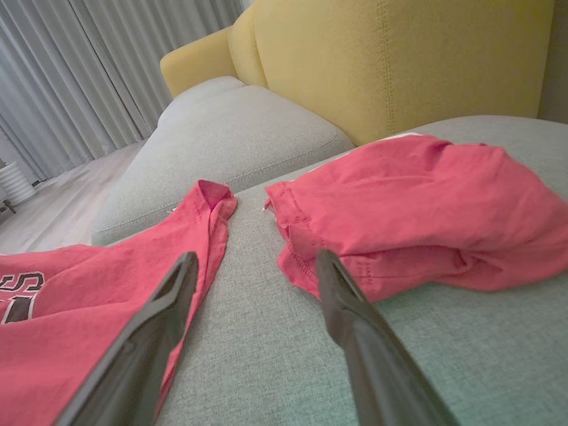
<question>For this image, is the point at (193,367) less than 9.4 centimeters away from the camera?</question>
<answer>Nope.</answer>
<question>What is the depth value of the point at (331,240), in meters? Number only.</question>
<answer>0.172</answer>
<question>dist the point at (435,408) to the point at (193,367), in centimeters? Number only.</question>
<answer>14.1</answer>
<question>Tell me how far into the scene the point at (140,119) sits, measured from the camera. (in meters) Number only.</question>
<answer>3.228</answer>
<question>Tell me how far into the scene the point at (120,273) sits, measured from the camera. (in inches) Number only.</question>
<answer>9.1</answer>
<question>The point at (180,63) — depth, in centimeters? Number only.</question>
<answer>240.1</answer>
